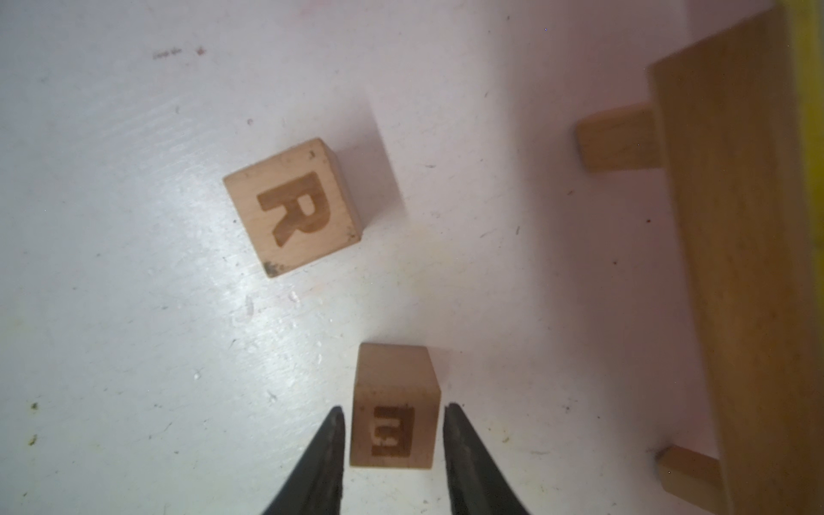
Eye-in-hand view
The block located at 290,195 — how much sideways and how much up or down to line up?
3.2 cm to the left and 6.6 cm up in the gripper frame.

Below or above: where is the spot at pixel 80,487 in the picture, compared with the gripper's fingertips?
The spot at pixel 80,487 appears below the gripper's fingertips in the picture.

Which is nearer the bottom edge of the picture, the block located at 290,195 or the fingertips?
The fingertips are closer to the bottom edge than the block located at 290,195.

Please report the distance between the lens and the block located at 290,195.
Estimated at 8.1 cm.

